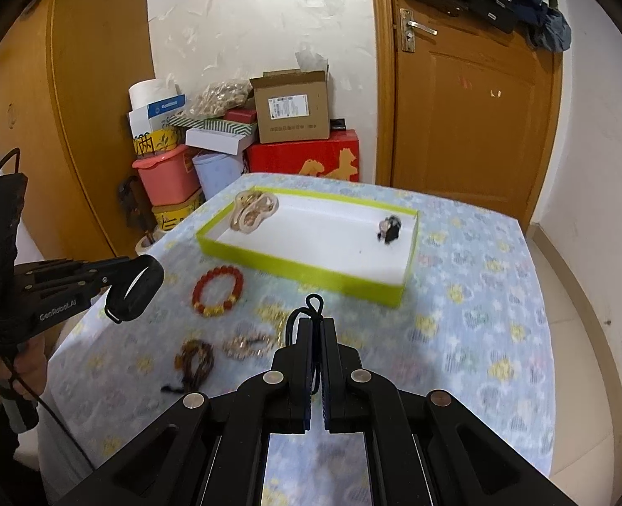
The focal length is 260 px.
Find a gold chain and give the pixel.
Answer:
(273, 315)

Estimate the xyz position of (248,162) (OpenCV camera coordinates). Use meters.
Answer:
(-0.234, -0.339, 0.893)

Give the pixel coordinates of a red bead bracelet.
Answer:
(217, 291)

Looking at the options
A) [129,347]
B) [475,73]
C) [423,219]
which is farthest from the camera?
[475,73]

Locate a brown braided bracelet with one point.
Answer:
(194, 359)

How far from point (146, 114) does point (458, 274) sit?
1018 mm

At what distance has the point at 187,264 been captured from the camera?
1.109ft

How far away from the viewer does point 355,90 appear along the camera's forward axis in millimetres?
829

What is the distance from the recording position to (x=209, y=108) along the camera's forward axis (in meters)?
0.697

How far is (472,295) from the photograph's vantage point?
0.254 m

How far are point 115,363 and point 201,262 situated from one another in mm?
185

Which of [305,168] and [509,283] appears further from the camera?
[305,168]

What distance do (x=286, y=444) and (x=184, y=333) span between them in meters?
0.161

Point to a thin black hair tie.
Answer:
(313, 304)

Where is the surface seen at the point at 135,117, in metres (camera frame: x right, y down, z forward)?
(-0.652, -0.507, 0.681)

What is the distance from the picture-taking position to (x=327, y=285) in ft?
0.913

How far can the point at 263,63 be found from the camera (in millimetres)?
780

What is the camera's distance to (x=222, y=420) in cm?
6.0

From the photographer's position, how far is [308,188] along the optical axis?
19.06 inches

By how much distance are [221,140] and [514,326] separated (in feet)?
2.874

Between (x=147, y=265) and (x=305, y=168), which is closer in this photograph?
(x=147, y=265)
